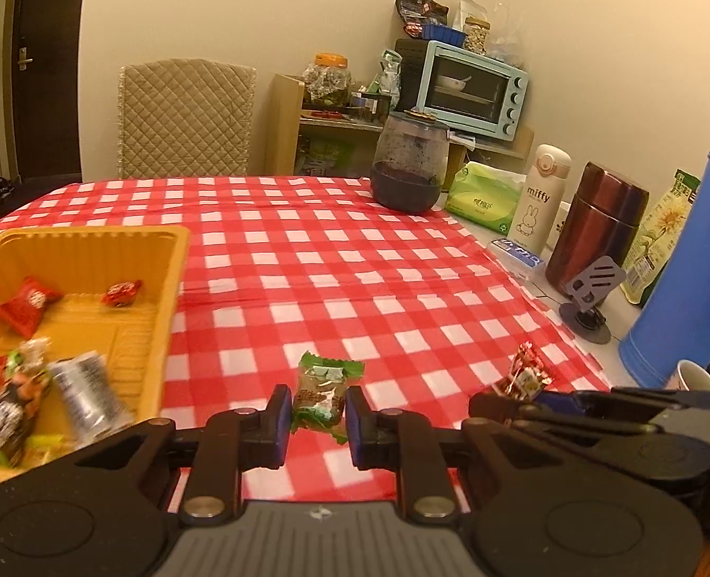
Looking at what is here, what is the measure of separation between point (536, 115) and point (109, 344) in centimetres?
150.4

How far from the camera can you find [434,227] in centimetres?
62.3

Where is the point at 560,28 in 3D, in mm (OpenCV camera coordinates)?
(762, -928, 1039)

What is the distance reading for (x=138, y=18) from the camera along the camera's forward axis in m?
0.960

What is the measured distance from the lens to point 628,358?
0.408 meters

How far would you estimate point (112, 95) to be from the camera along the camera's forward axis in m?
1.076

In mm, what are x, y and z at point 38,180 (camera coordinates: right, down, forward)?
(-2477, -889, 2277)

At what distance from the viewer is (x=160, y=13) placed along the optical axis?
982mm

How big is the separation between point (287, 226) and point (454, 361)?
292 mm

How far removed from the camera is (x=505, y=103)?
50.27 inches

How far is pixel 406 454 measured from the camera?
8.1 cm

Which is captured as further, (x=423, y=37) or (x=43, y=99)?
(x=43, y=99)

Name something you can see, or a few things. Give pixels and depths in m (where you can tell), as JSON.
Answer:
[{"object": "grey phone stand", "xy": [591, 292], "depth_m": 0.438}, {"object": "quilted chair", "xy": [185, 118], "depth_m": 1.043}, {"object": "yellow tray", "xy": [171, 276], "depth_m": 0.276}, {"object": "green tissue pack", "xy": [485, 202], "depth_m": 0.679}, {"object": "green-wrapped snack", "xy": [322, 395], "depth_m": 0.147}, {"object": "blue jug", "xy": [693, 271]}]

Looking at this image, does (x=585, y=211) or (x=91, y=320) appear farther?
(x=585, y=211)

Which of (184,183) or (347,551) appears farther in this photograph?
(184,183)

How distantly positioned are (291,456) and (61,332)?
235 millimetres

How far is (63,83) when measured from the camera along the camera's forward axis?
78.74 inches

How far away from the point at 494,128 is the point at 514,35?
40.7cm
